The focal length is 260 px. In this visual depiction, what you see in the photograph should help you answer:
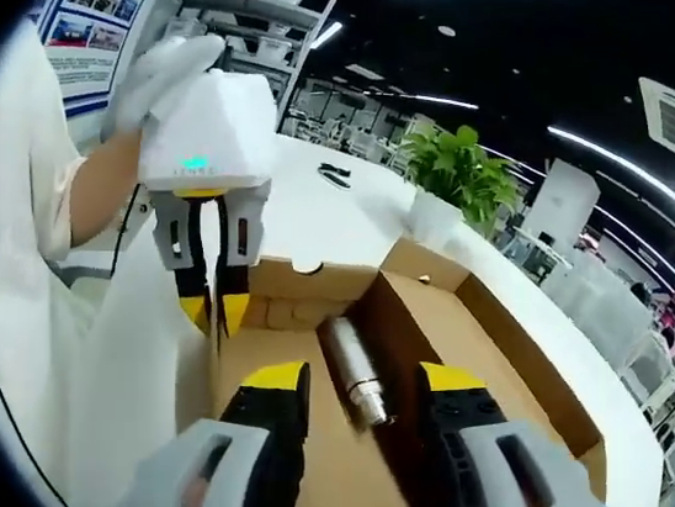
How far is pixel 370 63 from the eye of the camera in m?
4.02

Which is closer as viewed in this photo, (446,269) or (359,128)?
(446,269)

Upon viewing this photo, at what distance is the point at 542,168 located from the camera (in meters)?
3.93

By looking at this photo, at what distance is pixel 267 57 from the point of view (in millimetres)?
1752

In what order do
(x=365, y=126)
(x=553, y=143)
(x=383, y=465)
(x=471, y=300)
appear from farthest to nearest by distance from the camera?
(x=365, y=126) > (x=553, y=143) > (x=471, y=300) > (x=383, y=465)

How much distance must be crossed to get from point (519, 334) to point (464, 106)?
17.257ft

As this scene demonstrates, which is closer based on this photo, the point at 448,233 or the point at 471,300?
the point at 471,300

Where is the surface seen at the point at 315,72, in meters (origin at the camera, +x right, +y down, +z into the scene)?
(-0.527, -3.869, 4.568)

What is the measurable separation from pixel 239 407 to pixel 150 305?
0.714 feet

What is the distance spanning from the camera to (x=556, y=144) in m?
3.12

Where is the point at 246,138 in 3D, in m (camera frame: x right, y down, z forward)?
(-0.039, -0.048, 0.097)

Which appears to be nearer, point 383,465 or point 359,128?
point 383,465

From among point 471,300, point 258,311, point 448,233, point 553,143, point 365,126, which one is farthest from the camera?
point 365,126

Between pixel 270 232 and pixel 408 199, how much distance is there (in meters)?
0.82

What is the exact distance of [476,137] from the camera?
526mm

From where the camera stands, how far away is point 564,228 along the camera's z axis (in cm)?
359.2

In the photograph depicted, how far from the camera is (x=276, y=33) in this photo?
235.7 centimetres

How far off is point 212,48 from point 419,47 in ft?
13.96

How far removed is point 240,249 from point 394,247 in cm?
15.0

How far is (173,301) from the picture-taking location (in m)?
0.23

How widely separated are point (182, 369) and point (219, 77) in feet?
0.70

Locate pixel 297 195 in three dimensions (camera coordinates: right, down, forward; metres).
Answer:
(-0.100, -0.143, 0.630)

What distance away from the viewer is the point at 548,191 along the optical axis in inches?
152.26
